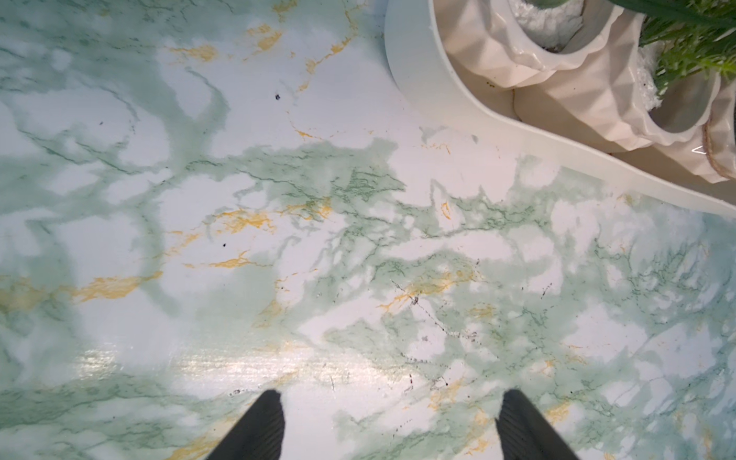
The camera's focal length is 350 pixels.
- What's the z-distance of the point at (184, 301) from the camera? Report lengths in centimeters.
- Looks like 19.6 cm.
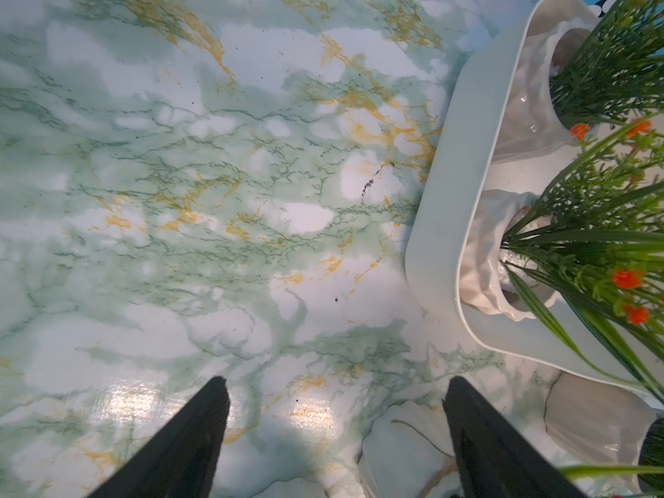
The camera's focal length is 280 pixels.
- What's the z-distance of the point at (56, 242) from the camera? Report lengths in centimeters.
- Looks like 16.6 cm.
